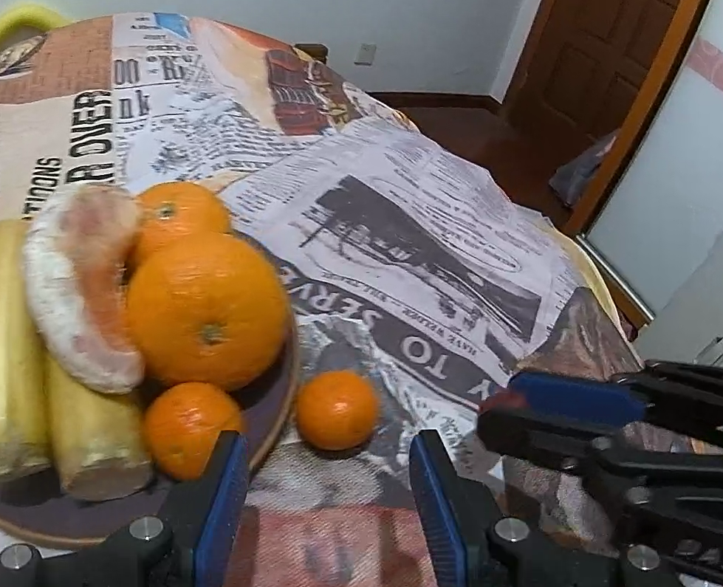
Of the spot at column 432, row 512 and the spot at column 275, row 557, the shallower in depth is the spot at column 432, row 512.
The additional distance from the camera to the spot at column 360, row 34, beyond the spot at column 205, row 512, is 150 centimetres.
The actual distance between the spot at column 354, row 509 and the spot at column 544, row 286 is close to 23 centimetres.
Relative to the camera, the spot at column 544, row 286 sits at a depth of 32 centimetres.
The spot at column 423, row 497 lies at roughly 9 centimetres from the camera.
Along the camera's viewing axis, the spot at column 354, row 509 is 16 centimetres out.
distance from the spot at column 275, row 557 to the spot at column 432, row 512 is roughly 9 centimetres
